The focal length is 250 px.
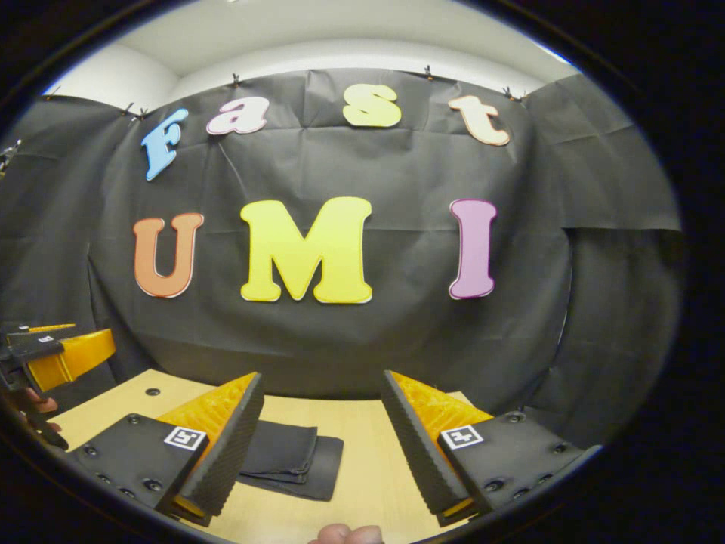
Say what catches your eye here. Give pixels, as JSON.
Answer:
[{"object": "jeans", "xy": [299, 465]}]

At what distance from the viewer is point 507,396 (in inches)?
25.82

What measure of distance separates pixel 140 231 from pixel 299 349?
688mm

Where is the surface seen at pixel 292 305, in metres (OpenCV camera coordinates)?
(-0.180, 0.100, 0.604)

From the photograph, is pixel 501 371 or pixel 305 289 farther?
pixel 501 371

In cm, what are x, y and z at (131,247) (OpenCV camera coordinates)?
(-75.4, -10.4, 52.2)

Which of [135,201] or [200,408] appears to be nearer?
[200,408]

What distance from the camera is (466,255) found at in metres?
0.640

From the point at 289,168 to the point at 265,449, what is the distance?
32.15 inches

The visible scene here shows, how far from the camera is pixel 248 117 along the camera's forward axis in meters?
0.607

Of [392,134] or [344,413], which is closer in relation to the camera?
[344,413]

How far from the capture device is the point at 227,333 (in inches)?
23.23

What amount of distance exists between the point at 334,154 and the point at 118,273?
2.778 ft

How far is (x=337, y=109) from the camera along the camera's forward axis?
0.636 m

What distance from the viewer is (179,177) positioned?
1.876 feet

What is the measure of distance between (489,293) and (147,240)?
1093 mm

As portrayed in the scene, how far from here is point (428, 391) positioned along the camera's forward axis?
0.382ft

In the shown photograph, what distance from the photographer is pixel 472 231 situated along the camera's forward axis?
0.641 m
